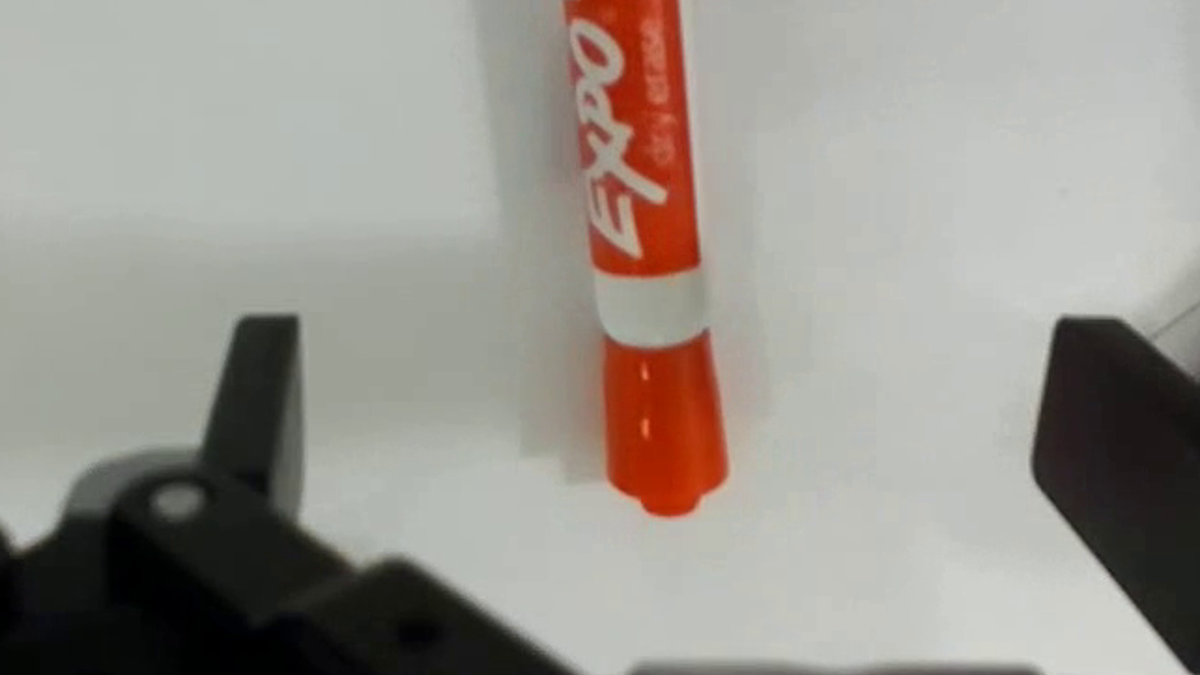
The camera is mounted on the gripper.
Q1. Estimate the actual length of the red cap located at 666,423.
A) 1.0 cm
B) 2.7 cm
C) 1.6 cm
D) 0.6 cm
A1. B

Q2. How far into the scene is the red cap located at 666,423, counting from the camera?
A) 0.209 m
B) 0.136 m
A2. A

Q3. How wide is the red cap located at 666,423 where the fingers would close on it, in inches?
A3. 0.7 in.

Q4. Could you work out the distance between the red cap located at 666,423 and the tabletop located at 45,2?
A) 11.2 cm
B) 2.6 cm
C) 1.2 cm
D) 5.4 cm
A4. A

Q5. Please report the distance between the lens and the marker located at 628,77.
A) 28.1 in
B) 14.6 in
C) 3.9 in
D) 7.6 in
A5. D

